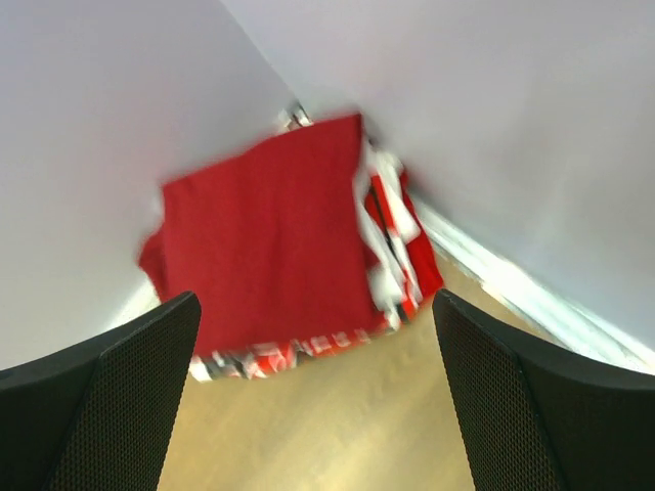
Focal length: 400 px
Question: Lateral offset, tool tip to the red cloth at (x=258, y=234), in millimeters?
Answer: left 65

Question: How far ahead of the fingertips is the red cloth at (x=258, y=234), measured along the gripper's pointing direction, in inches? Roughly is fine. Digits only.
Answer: 7

